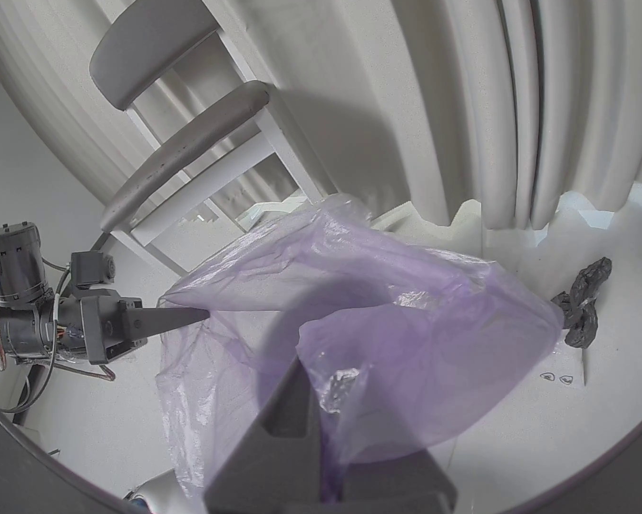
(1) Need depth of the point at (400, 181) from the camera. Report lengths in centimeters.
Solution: 56.1 cm
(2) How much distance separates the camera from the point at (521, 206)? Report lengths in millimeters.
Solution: 375 mm
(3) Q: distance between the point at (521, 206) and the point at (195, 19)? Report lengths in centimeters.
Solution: 84.4 cm
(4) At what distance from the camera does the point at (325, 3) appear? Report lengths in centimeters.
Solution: 27.1 cm
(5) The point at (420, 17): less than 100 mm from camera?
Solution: no
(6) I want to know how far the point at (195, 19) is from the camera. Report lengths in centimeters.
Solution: 38.9 cm
